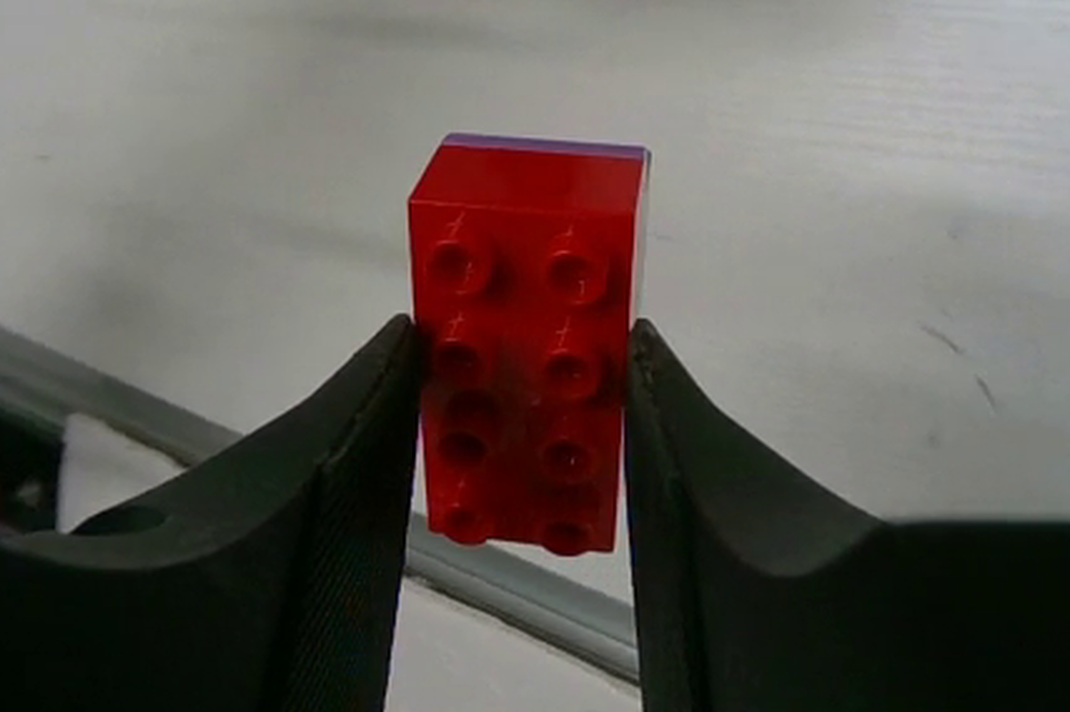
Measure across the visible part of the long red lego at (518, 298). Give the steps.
Real size ~ 6.2 cm
Endpoints: (498, 537), (532, 140)
Size in the image = sqrt((532 - 498)**2 + (537 - 140)**2) = 398 px
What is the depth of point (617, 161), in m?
0.145
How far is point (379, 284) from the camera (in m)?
0.481
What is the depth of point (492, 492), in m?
0.151
